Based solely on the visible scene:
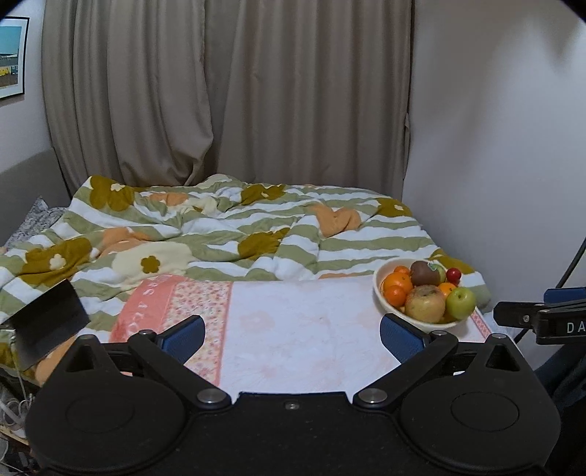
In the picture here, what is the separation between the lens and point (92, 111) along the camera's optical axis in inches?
42.25

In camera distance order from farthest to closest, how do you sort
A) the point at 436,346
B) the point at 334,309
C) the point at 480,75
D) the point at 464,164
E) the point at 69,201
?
the point at 69,201, the point at 464,164, the point at 480,75, the point at 334,309, the point at 436,346

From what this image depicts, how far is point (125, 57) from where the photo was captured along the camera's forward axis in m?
0.932

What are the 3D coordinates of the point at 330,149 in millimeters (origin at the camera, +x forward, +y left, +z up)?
(1497, -217, 609)

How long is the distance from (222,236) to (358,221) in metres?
0.547

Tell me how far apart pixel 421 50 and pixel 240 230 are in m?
1.324

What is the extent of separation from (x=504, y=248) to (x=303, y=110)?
117.9 cm

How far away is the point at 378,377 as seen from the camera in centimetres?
35.0

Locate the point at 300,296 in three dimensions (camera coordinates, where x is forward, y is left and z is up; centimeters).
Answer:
(48.9, -1.3, -7.5)

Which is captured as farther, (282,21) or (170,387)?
(282,21)

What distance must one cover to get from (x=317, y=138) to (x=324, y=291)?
1194mm

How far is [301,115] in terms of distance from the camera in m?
1.352

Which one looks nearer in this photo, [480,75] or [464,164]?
[480,75]

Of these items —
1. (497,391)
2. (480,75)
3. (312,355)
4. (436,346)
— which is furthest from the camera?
(480,75)

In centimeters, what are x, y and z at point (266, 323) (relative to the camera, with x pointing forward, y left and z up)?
(43.3, 4.3, -11.1)

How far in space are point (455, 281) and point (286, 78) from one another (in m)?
1.294

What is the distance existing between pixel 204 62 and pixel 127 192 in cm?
76.5

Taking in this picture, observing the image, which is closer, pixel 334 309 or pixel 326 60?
pixel 334 309

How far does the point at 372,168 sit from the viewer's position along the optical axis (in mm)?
1585

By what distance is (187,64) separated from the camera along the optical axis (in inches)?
40.60

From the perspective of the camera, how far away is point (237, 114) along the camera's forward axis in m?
1.295

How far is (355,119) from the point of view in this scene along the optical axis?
4.616ft

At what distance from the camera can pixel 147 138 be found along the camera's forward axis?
1.201 metres
